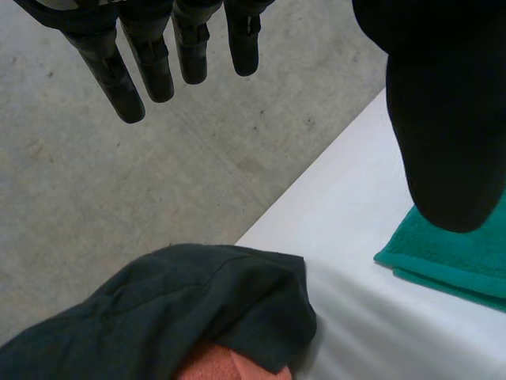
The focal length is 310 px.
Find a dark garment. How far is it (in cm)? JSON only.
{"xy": [234, 297], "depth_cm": 24.9}
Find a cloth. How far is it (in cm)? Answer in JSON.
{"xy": [211, 362], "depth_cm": 23.6}
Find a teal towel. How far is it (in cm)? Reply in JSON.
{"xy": [475, 279], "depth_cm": 22.7}
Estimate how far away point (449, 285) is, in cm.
24.0
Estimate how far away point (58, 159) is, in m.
0.59
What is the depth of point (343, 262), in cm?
35.4
